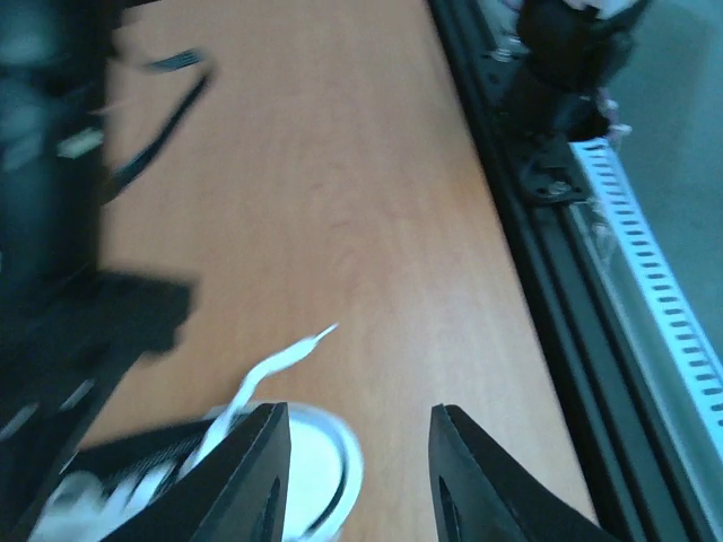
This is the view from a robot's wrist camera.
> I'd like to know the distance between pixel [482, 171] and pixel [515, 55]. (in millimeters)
distance from pixel [482, 171] to pixel [515, 55] is roughly 168 millimeters
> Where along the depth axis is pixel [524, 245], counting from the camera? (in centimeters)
From where the picture was taken, pixel [524, 245] is about 37.7 centimeters away.
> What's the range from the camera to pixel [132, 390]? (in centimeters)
From where the picture was taken, pixel [132, 390] is about 28.0 centimeters away.
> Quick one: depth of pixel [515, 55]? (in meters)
Pixel [515, 55] lies at roughly 0.488 meters from the camera.
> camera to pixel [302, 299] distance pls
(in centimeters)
In this image, the depth of pixel [302, 299] is roughly 32.6 centimeters.
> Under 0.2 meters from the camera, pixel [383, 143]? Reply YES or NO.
NO
